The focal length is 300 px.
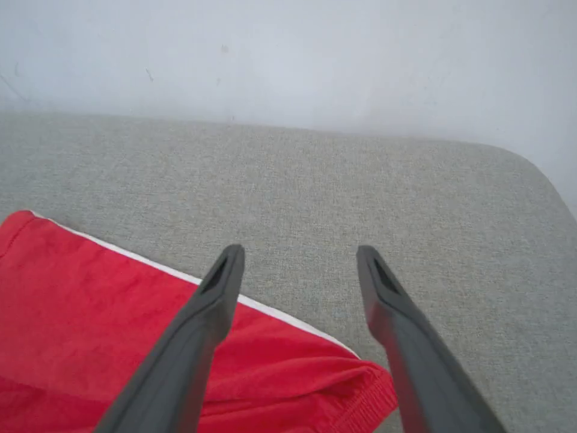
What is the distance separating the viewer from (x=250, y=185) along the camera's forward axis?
30.3 centimetres

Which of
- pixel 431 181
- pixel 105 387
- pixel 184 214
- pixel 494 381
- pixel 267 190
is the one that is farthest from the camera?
pixel 431 181

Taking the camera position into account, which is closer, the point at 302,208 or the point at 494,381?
the point at 494,381

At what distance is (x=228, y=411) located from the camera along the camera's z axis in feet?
0.568

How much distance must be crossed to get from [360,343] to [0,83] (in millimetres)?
692

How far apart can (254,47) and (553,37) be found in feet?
1.283

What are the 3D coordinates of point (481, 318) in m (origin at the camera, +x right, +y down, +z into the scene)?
(0.155, 0.082, 0.229)

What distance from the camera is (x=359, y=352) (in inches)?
8.22

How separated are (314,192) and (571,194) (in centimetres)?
61.8

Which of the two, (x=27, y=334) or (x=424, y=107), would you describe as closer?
(x=27, y=334)

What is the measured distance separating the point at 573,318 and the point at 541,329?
3.9cm

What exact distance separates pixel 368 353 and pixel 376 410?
0.148 ft

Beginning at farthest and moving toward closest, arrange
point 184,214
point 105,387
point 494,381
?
1. point 184,214
2. point 494,381
3. point 105,387

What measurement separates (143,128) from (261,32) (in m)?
0.199

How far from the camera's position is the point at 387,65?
1.344ft

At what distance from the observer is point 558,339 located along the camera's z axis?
0.224m

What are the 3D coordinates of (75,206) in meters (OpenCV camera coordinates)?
(-0.194, -0.009, 0.276)

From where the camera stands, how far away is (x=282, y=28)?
1.265 ft

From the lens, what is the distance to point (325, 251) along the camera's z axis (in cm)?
25.7

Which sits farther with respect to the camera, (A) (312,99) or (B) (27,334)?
(A) (312,99)

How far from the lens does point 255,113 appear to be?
501 millimetres

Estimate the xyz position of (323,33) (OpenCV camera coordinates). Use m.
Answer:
(0.045, -0.240, 0.384)

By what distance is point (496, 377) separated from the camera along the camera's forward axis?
205 millimetres
